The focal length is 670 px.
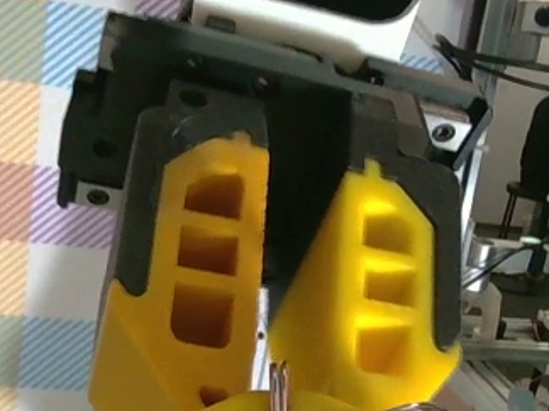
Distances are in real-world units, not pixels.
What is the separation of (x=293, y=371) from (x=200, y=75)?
6.7 cm

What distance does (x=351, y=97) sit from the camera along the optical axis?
5.85 inches

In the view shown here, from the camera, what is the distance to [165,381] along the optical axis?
0.106 m

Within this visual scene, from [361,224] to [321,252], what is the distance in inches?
0.54

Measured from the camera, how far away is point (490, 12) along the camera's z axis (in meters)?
0.739

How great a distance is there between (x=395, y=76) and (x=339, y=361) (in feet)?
0.265

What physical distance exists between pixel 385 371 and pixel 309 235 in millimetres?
40

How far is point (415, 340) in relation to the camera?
123 mm

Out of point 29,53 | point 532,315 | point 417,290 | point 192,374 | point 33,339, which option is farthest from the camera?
point 532,315

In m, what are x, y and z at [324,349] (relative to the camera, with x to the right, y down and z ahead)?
(0.009, 0.027, 0.127)

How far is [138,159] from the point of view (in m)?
0.123

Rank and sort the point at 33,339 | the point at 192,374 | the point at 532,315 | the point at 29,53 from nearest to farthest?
the point at 192,374
the point at 29,53
the point at 33,339
the point at 532,315

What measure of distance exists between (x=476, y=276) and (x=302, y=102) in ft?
2.312

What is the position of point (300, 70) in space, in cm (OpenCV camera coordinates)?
(0.6, -3.1, 15.1)

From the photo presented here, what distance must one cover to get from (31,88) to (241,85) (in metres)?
0.615

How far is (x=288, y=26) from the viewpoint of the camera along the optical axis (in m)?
0.173

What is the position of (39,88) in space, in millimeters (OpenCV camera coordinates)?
(-249, -124, 700)

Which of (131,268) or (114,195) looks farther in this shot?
(114,195)

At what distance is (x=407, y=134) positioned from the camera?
0.146 meters

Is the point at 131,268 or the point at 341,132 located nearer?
the point at 131,268

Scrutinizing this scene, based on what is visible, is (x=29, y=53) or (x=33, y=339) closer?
(x=29, y=53)

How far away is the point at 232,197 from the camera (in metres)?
0.129

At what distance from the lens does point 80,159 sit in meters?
0.159
